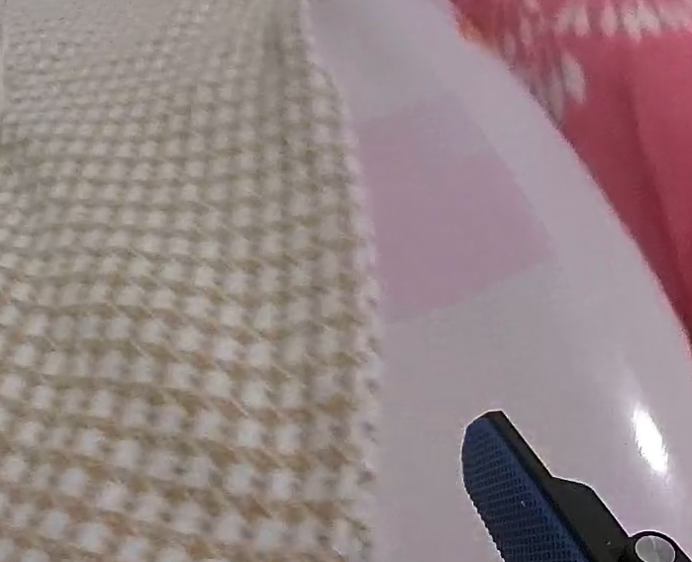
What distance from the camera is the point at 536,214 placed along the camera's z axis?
0.200m

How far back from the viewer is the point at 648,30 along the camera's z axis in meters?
0.237

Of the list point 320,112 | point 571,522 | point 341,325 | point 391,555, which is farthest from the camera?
point 320,112

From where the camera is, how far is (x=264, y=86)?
238mm

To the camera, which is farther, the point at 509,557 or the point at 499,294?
the point at 499,294

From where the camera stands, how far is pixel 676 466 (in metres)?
0.151

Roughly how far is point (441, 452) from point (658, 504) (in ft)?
0.217

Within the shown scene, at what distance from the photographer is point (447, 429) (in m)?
0.160

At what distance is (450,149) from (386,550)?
13.9cm

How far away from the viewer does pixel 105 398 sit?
0.525ft

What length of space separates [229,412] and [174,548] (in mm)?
41

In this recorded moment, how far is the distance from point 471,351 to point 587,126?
125mm

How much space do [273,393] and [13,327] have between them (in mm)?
89

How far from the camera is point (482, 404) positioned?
164mm

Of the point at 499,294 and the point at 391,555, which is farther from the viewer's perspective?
the point at 499,294

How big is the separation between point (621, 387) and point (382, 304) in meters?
0.078

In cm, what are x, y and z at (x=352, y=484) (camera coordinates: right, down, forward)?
(0.3, 5.1, 14.8)

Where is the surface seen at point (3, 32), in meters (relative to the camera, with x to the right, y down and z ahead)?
(-0.205, -0.156, 0.308)

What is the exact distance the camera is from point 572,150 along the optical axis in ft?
0.753

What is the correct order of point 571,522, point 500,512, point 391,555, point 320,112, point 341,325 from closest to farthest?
point 571,522
point 500,512
point 391,555
point 341,325
point 320,112

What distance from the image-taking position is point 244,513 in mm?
144

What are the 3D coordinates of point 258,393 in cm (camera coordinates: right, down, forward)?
(-2.4, 3.1, 16.6)
